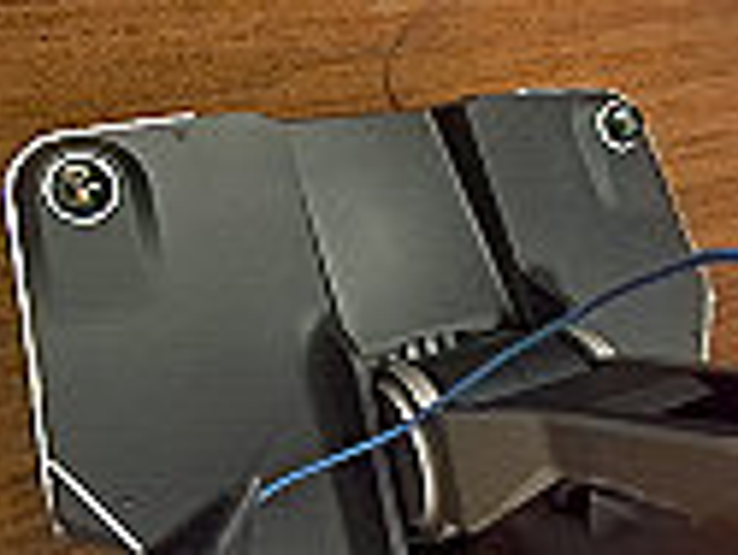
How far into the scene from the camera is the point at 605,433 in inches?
10.02

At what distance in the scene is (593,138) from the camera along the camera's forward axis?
1.933 feet

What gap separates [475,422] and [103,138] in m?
0.345

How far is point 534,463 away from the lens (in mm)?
295

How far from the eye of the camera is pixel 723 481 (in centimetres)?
20.4

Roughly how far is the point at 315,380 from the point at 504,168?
0.289 meters

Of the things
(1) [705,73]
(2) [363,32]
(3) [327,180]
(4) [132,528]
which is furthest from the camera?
(1) [705,73]

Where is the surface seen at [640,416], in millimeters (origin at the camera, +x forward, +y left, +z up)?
(254, -124, -64)

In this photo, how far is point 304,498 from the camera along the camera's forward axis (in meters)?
0.386

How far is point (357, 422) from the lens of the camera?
16.34 inches

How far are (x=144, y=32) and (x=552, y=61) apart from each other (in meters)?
0.657

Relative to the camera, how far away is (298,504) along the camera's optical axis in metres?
0.385

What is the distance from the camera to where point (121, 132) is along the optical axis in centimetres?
41.6

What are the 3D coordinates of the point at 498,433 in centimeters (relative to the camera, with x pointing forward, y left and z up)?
(30.9, -7.3, -8.9)

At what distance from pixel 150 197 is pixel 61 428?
18.2cm

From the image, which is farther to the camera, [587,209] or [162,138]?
[587,209]

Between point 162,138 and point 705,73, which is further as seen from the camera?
point 705,73

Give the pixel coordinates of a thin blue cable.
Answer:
(587, 309)
